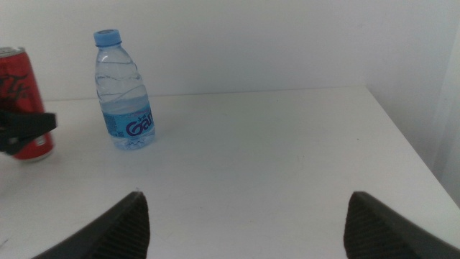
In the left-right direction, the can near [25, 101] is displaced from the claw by 0.275 m to the left.
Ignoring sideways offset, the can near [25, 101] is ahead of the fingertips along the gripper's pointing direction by 0.311 m.
